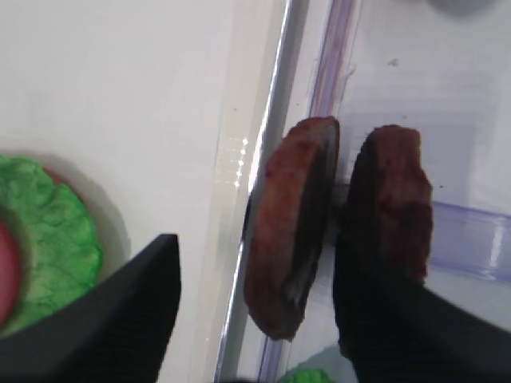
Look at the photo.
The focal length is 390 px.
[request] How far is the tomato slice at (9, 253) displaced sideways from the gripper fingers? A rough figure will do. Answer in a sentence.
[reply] Laterally, the tomato slice at (9, 253) lies away from the gripper tips by 12 centimetres left.
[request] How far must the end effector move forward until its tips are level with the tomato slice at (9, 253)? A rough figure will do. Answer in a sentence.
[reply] Counting only the direction the gripper points, the tomato slice at (9, 253) is ahead of the jaw tips by 6 centimetres.
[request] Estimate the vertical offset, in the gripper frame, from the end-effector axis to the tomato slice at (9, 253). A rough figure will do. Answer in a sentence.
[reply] The up/down move of the end effector in its own frame that lines it up with the tomato slice at (9, 253) is 4 centimetres down.
